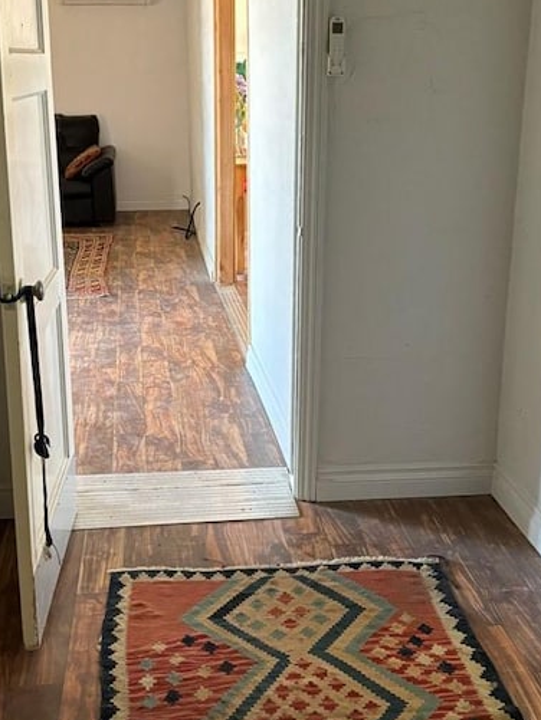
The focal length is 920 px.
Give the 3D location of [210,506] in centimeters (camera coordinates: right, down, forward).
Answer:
(-19, 47, 294)

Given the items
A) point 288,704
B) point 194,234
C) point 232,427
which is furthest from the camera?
point 194,234

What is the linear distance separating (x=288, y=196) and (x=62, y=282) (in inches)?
34.1

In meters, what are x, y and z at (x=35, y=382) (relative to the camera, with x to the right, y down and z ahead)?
(-0.56, 0.05, 2.18)

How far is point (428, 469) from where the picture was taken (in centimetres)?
302

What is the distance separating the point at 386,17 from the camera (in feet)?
8.46

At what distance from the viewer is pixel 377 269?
9.20ft

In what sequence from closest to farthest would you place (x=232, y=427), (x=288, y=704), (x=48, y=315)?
1. (x=288, y=704)
2. (x=48, y=315)
3. (x=232, y=427)

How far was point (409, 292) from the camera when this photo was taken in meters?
2.84

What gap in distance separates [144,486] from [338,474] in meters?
0.64

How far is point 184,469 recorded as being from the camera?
10.5ft

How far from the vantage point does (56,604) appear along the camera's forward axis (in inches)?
95.6

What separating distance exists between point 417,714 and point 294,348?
1215 mm

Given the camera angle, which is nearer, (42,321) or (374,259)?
(42,321)

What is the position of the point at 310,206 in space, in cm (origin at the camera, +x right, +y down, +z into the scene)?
(12, -45, 271)

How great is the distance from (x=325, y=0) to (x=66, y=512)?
163 centimetres

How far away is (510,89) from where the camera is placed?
2.67m

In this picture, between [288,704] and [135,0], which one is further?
[135,0]

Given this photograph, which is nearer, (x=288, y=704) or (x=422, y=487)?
(x=288, y=704)

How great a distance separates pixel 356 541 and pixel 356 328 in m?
0.65

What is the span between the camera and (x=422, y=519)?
2.89 m

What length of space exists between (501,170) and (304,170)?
592mm

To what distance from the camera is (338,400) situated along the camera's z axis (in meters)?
2.91
